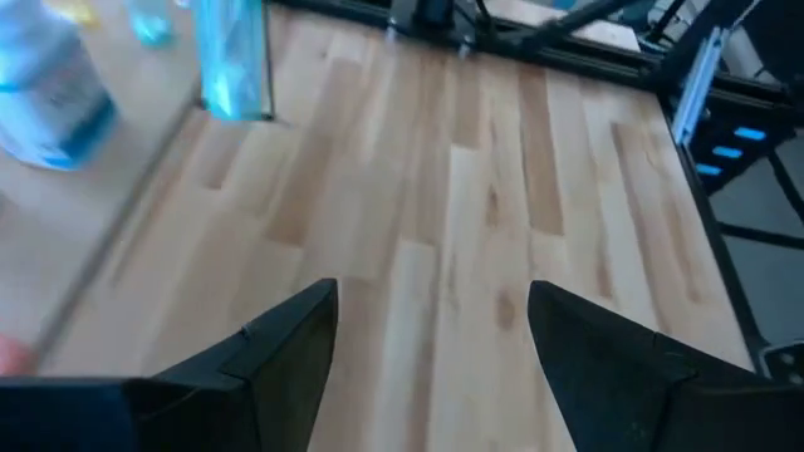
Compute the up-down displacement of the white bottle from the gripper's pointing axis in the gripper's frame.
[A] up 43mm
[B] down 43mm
A
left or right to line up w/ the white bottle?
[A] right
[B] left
B
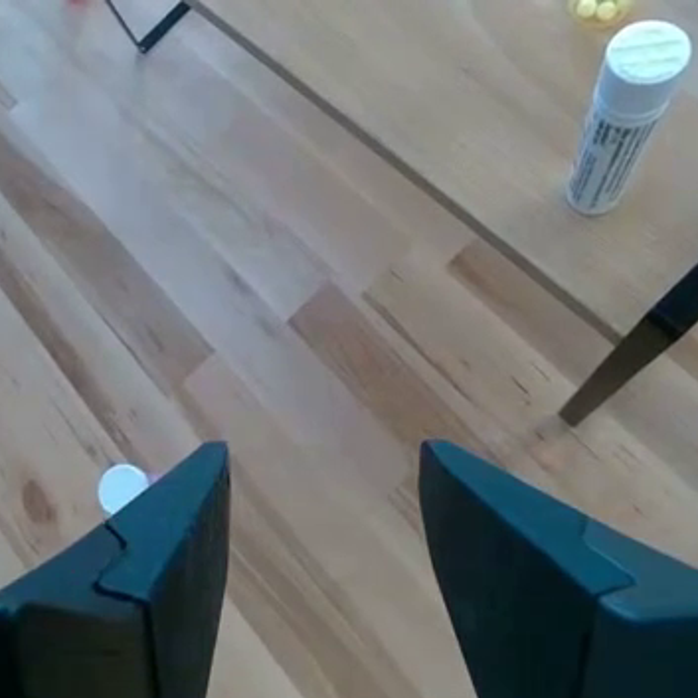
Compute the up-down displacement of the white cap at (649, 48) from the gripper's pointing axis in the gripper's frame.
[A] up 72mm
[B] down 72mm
A
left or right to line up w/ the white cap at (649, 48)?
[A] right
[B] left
A
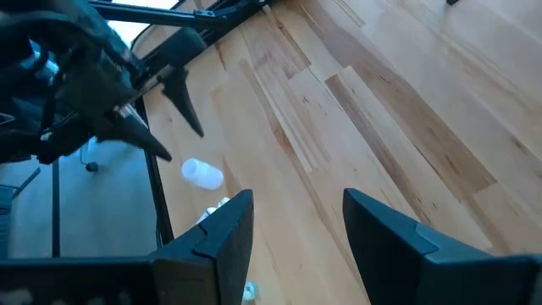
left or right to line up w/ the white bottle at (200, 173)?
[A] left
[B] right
A
